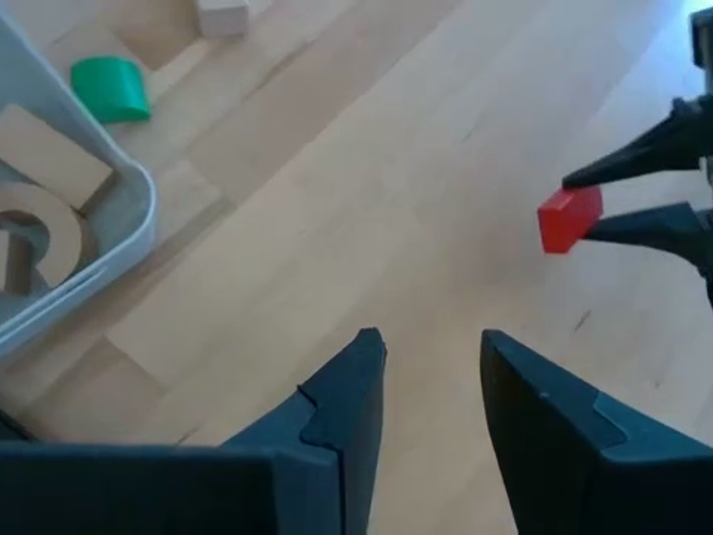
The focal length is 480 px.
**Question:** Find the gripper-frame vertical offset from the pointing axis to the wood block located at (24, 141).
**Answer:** The vertical component of the wood block located at (24, 141)'s offset from the gripper axis, in the wrist image, is 35 millimetres up.

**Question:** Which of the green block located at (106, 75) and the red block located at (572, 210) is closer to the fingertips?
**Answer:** Between the red block located at (572, 210) and the green block located at (106, 75), the closer to the fingers is the red block.

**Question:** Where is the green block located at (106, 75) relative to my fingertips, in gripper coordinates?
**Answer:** In the end effector's own frame, reaching the green block located at (106, 75) takes a move of 166 millimetres left, 68 millimetres up and 191 millimetres forward.

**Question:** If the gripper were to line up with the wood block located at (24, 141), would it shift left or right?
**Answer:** To center on the wood block located at (24, 141), the arm must translate left.

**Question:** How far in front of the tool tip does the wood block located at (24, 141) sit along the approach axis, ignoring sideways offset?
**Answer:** To be level with the wood block located at (24, 141), the gripper must still advance 161 millimetres.

